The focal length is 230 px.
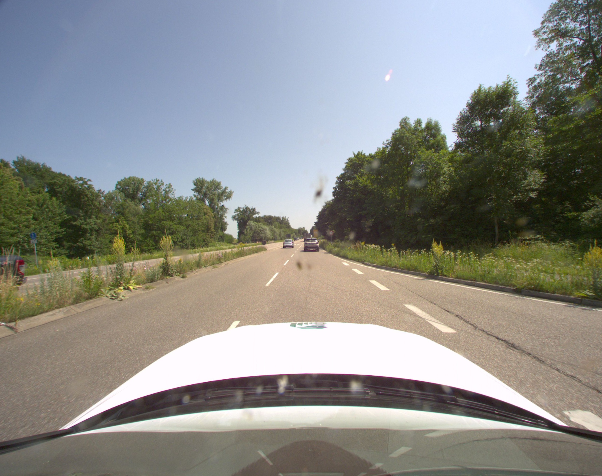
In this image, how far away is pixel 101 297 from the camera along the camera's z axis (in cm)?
564

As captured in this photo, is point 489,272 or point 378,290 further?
point 489,272

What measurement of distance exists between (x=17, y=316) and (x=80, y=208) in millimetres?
72279

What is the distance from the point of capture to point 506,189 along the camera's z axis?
14.5 meters

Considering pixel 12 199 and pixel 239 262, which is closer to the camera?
pixel 239 262

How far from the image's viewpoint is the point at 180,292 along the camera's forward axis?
6.60m

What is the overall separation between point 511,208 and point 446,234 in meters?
4.12

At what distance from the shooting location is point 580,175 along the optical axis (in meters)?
16.6

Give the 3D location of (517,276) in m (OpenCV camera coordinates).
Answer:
(5.72, 1.06, 6.07)

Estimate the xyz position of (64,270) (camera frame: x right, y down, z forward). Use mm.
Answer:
(-5386, 750, 5036)

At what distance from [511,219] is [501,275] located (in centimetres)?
1228

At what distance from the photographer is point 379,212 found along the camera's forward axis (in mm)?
22365

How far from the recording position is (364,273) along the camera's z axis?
993 centimetres

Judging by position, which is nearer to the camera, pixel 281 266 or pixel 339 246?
pixel 281 266

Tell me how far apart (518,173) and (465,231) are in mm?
4393

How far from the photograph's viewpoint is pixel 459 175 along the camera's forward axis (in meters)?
14.3

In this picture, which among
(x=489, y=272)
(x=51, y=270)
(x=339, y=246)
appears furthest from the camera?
(x=339, y=246)

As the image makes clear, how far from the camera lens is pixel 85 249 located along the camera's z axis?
53257 millimetres

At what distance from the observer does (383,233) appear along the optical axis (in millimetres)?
25780

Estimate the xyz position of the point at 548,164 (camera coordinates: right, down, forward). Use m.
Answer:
(18.49, -5.43, 17.14)

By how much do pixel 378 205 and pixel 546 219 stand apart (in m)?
13.2

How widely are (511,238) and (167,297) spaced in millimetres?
18922

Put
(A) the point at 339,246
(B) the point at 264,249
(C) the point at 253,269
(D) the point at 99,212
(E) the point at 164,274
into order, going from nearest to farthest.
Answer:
(E) the point at 164,274 → (C) the point at 253,269 → (A) the point at 339,246 → (B) the point at 264,249 → (D) the point at 99,212
